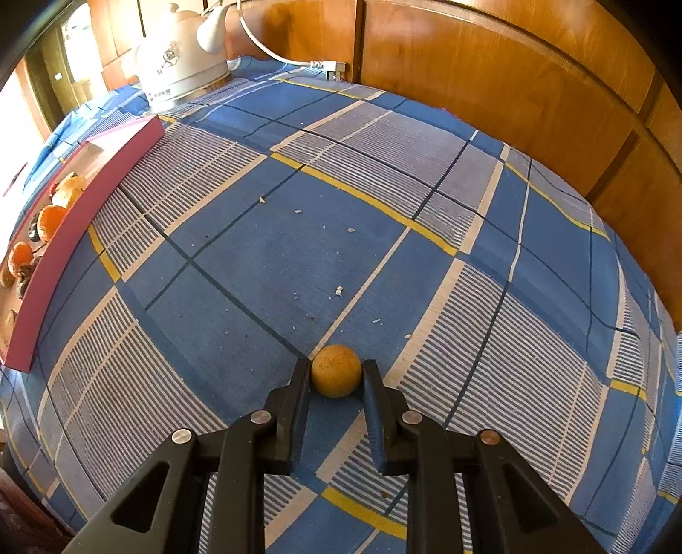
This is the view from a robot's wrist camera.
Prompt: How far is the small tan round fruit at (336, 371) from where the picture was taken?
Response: The depth is 0.106 m.

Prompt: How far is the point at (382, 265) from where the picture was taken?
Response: The depth is 0.147 m.

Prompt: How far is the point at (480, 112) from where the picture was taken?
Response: The depth is 0.236 m.

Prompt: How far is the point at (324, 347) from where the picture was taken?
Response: The depth is 0.126 m.

